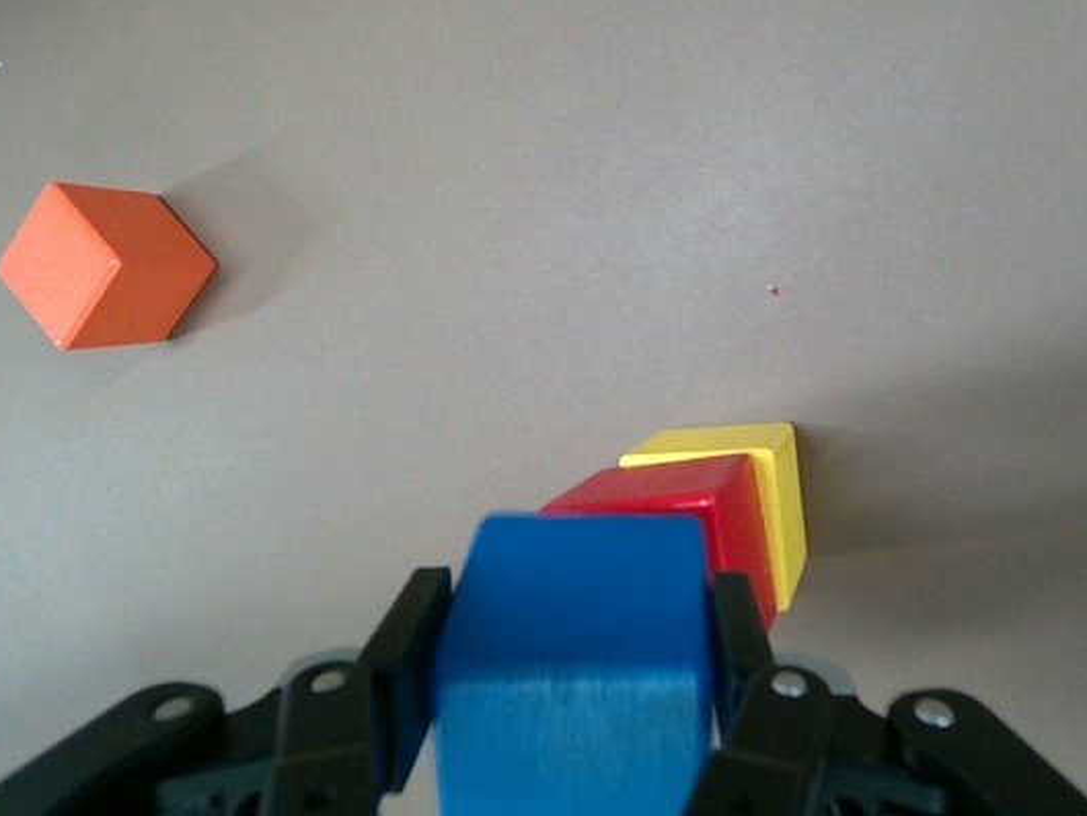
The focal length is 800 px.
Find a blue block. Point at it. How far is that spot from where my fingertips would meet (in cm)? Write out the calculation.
Where the fingertips would meet: at (585, 615), depth ≈ 16.4 cm
Blue block: at (572, 673), depth ≈ 12.2 cm
Forward = object depth − fingertip depth = 12.2 − 16.4 = -4.2 cm
Right of the fingertips ≈ 0.1 cm
Down from the fingertips ≈ -0.6 cm
Distance = √(forward² + right² + down²) = √((-4.2)² + 0.1² + (-0.6)²) = 4.2 cm
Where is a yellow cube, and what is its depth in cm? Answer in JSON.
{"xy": [771, 444], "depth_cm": 24.7}
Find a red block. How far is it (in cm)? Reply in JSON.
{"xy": [711, 488], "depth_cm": 18.8}
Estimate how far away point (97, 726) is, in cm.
10.5
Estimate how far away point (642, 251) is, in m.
0.293
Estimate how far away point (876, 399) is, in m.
0.270
